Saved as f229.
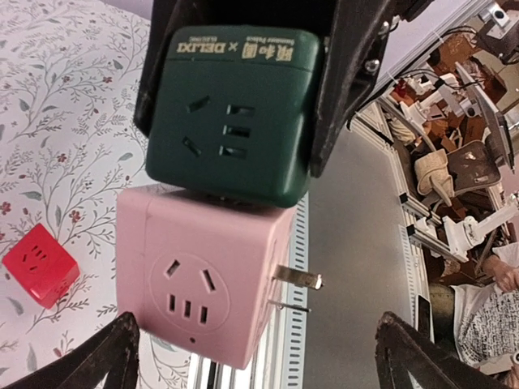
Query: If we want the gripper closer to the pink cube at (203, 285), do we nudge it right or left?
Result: left
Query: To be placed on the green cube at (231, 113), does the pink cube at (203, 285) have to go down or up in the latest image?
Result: up
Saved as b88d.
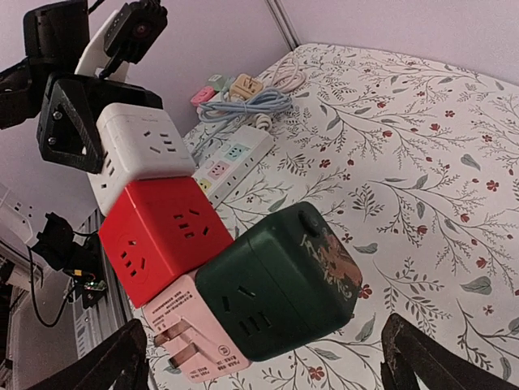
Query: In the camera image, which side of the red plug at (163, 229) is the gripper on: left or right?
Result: right
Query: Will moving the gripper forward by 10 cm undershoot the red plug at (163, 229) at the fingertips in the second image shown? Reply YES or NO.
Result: NO
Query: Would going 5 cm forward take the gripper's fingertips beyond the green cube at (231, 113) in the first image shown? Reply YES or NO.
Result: YES
